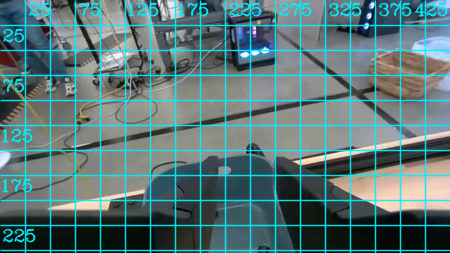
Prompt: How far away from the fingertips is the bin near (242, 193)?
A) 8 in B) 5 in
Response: A

